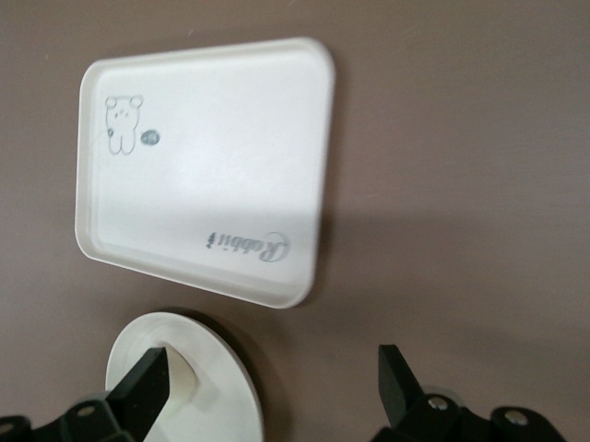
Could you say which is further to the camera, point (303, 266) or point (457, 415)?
point (303, 266)

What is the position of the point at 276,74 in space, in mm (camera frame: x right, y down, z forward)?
(-18, -124, 296)

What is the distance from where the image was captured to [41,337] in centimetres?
47.1

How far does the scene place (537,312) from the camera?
229mm

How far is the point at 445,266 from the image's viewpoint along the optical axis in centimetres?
25.1

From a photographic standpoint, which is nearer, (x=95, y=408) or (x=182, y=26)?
(x=95, y=408)

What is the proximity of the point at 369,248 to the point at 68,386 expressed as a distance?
17.01 inches

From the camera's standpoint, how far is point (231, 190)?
31.9 centimetres

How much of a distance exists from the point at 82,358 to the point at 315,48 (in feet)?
1.449

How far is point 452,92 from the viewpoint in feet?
0.802

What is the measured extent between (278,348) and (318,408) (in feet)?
0.194

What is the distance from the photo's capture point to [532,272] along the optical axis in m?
0.229

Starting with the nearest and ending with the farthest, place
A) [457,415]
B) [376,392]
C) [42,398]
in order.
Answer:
[457,415] < [376,392] < [42,398]

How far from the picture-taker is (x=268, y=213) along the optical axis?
303 mm

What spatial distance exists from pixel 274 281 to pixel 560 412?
8.45 inches

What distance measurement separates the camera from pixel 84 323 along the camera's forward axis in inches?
16.90

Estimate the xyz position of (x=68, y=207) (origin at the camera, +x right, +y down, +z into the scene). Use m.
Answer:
(-0.278, -0.018, 0.431)

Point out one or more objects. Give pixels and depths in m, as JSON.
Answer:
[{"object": "bun", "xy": [182, 378], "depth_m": 0.353}]
